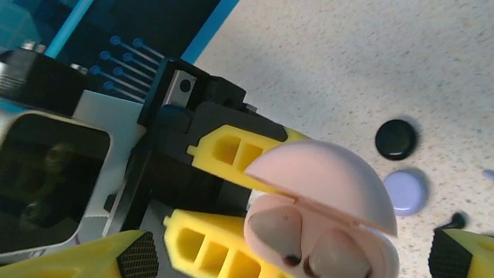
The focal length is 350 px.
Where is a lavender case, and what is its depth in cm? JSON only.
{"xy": [406, 192], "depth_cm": 36.9}
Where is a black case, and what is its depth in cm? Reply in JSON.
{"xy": [395, 139], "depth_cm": 39.7}
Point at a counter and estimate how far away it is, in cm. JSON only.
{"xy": [464, 6], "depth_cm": 42.5}
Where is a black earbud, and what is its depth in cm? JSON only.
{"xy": [453, 219], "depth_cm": 34.7}
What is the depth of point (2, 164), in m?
0.090
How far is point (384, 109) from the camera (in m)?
0.440
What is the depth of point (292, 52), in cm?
57.1
